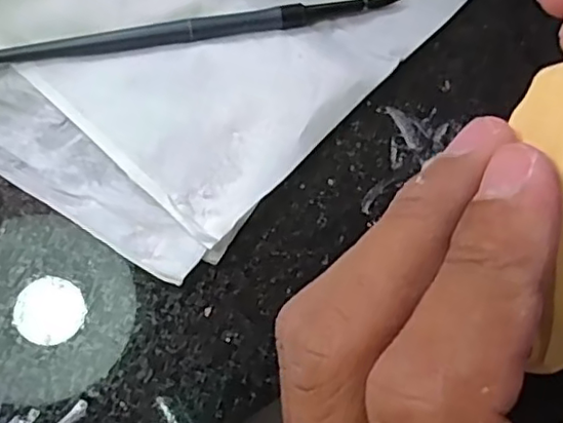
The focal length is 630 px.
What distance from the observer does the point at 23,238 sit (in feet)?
0.745

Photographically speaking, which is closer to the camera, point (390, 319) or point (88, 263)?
point (390, 319)

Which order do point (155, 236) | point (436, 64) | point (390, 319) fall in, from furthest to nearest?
point (436, 64), point (155, 236), point (390, 319)

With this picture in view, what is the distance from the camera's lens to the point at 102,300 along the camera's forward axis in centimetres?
22.1

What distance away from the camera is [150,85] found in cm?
23.9

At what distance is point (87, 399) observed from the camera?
21.1cm

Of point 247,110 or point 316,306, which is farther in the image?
point 247,110

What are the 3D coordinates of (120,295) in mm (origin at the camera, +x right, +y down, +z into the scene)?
(-57, 29, 221)

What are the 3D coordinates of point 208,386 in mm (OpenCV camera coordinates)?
(-24, 58, 212)

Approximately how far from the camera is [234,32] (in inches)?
9.70

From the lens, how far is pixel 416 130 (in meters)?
0.240

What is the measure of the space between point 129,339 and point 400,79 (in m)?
0.141

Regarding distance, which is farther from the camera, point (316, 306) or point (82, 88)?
point (82, 88)

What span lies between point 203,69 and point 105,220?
6.9cm

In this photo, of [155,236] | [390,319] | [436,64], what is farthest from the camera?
[436,64]

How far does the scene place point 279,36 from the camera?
0.248 meters

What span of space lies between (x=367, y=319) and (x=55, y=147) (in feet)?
0.575

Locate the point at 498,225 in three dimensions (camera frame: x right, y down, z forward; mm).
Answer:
(32, 2, 95)

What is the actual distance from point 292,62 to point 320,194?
5.4 cm

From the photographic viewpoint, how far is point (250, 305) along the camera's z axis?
220 millimetres

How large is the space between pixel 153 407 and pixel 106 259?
0.054m

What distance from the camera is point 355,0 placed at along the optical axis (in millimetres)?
251

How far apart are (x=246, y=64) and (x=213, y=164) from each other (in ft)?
0.142
